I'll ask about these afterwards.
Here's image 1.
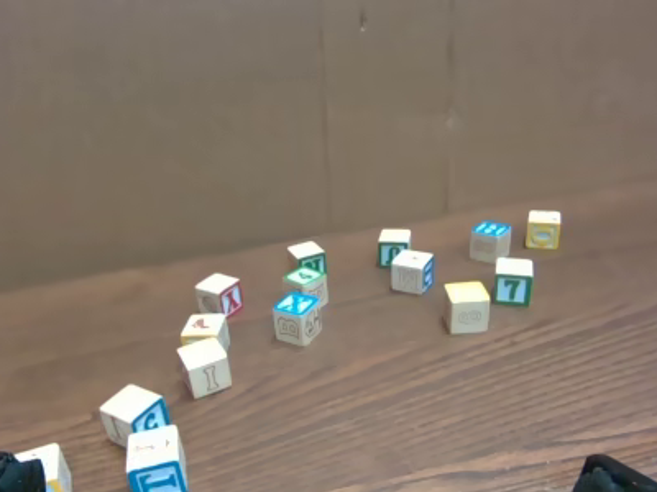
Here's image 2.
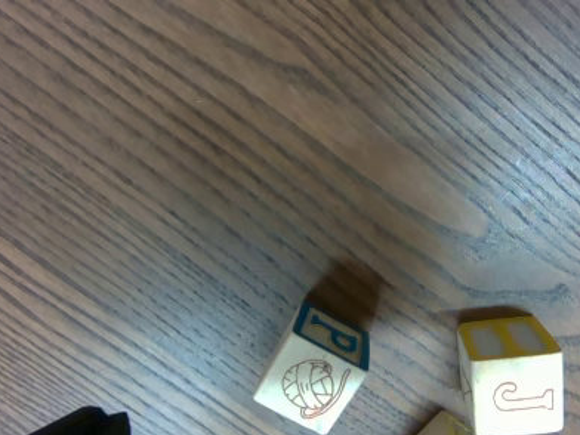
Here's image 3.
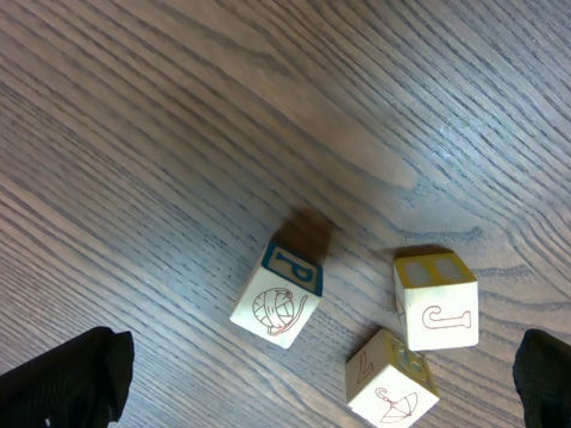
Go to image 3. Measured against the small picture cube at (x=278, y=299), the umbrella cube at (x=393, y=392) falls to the right in the image.
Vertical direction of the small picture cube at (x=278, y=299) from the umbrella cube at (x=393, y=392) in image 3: up
